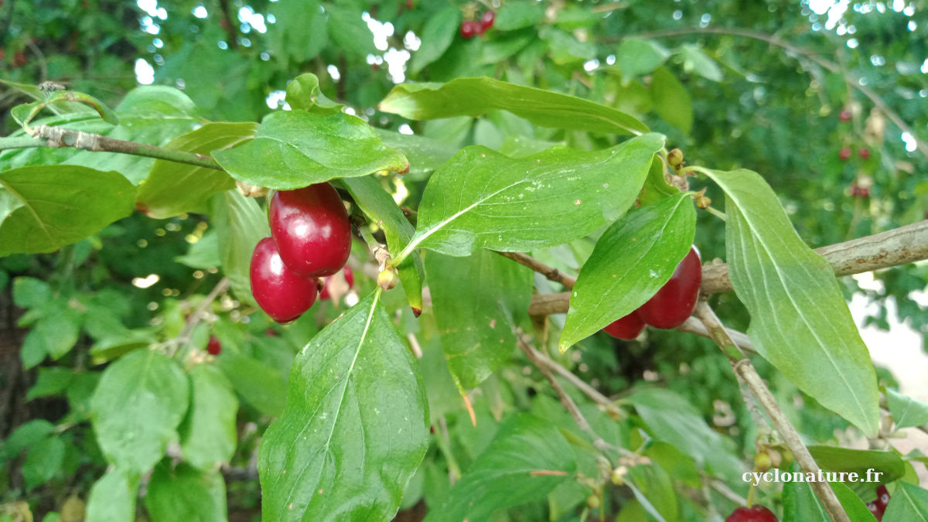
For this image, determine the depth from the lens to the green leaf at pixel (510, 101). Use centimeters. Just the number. 13.2
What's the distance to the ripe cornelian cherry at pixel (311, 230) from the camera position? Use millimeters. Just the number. 113
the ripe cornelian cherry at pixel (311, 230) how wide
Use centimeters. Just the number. 1.4
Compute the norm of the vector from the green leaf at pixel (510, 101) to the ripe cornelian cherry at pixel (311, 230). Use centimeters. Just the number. 4.9
